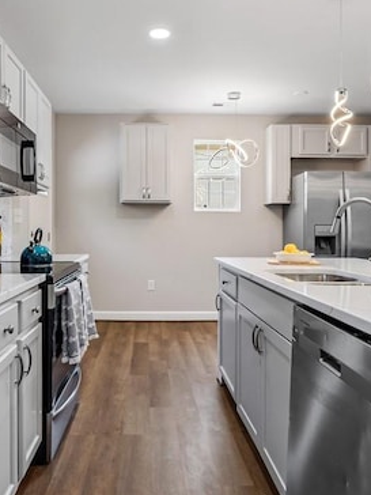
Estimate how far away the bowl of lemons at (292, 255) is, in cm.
272.8
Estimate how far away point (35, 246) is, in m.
2.21
